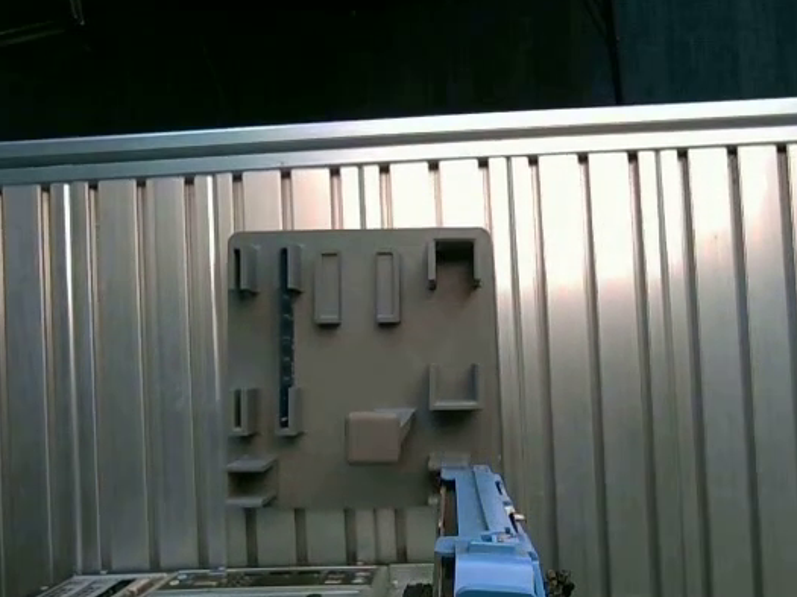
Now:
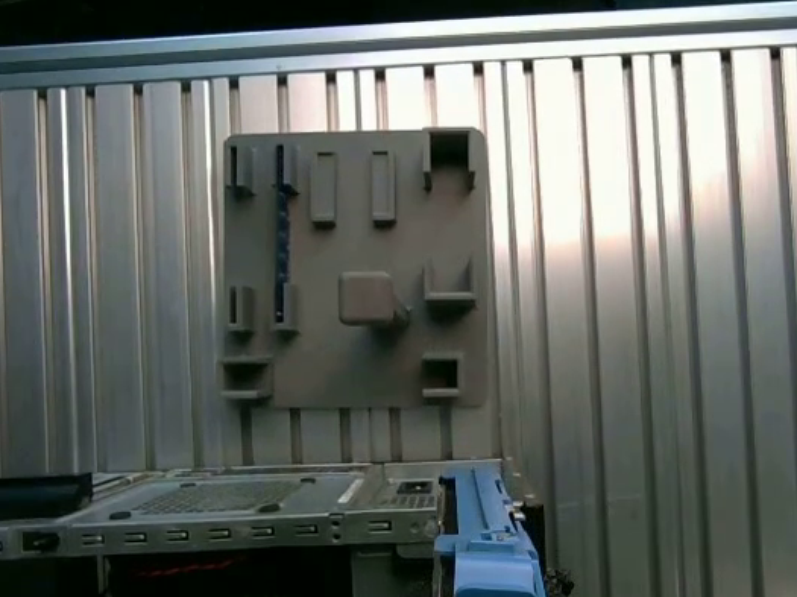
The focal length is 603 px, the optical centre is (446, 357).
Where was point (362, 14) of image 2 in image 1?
[362, 49]
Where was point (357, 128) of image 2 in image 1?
[361, 224]
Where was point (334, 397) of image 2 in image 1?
[339, 499]
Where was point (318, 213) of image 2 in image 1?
[322, 314]
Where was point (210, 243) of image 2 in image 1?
[213, 339]
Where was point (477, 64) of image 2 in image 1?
[482, 159]
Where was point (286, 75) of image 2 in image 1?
[289, 169]
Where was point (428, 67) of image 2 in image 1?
[433, 162]
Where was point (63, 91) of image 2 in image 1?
[65, 186]
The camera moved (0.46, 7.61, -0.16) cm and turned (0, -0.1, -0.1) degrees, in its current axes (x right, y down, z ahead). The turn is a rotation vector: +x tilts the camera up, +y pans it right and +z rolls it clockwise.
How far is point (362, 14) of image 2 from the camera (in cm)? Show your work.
In image 1: (362, 49)
Lens distortion: small
Without the rotation = (362, 49) rotated by (0, 0.1, 0.1) degrees = (364, 49)
Shift in y = 49 - 14 = 35 px
Pixels from centre = 49 - 357 = -308 px
Depth = (focal length * move down - pixels from centre * move ahead) / shift = (603 * 7.61 - (-308) * (-0.16)) / 35 = (4588.83 - 49.28) / 35 = 4539.55 / 35 = 129.7 cm
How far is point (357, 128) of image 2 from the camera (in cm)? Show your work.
In image 1: (361, 224)
Lens distortion: small
Without the rotation = (361, 224) rotated by (0, 0.1, 0.1) degrees = (362, 224)
Shift in y = 224 - 128 = 96 px
Pixels from centre = 224 - 357 = -133 px
Depth = (focal length * move down - pixels from centre * move ahead) / shift = (603 * 7.61 - (-133) * (-0.16)) / 96 = (4588.83 - 21.28) / 96 = 4567.55 / 96 = 47.6 cm
